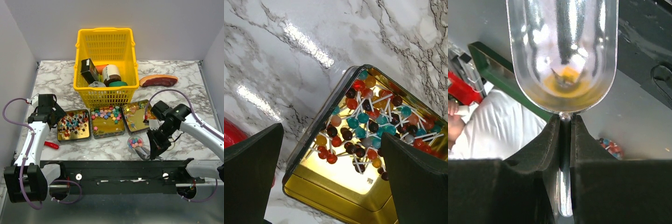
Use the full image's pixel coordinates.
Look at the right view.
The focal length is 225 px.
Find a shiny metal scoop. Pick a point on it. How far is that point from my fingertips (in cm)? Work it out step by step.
Where the fingertips would meet: at (568, 118), depth ≈ 14.9 cm
Shiny metal scoop: at (561, 30), depth ≈ 11.7 cm
Forward = object depth - fingertip depth = 11.7 - 14.9 = -3.2 cm
Right of the fingertips ≈ -0.2 cm
Down from the fingertips ≈ -5.0 cm
Total distance = √(forward² + right² + down²) = √((-3.2)² + (-0.2)² + (-5.0)²) = 5.9 cm
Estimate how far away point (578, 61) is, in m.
0.12
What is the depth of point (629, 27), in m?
0.26
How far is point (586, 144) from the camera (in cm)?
9.0
